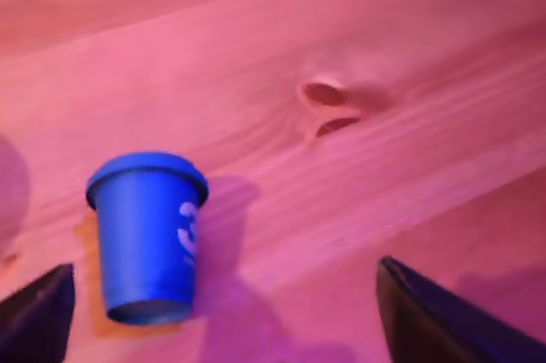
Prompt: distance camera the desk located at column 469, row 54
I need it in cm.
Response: I'd estimate 26.4 cm.

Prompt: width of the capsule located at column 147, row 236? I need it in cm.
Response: About 2.7 cm across.

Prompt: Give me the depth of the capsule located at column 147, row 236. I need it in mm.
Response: About 170 mm.

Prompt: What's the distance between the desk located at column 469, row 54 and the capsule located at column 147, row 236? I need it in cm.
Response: Around 17.1 cm.

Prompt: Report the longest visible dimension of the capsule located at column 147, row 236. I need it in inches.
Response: It measures roughly 1.9 in.

